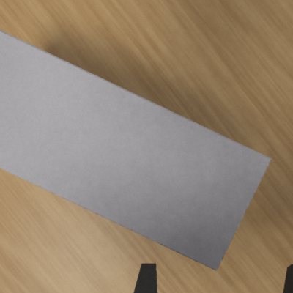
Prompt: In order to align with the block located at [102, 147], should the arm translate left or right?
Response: Left, that's it.

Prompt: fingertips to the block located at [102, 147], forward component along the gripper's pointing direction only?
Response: Something like 8 millimeters.

